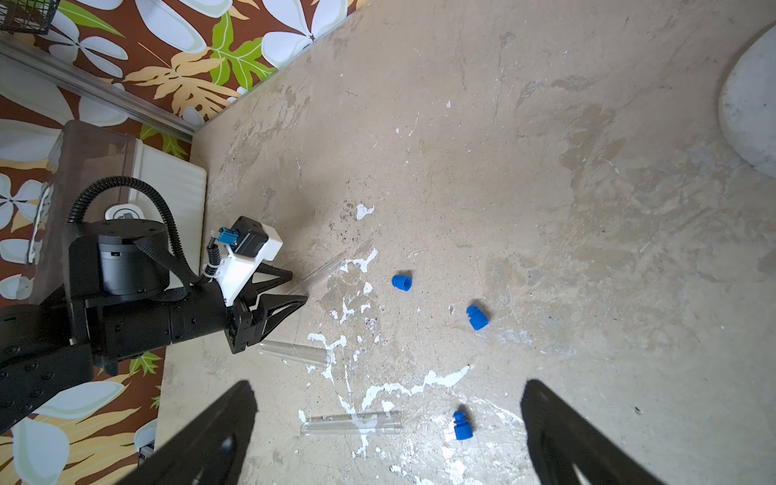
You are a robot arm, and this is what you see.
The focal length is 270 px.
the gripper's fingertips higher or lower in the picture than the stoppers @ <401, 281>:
lower
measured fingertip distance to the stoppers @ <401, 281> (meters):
0.214
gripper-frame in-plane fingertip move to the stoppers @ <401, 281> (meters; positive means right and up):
0.014, -0.088
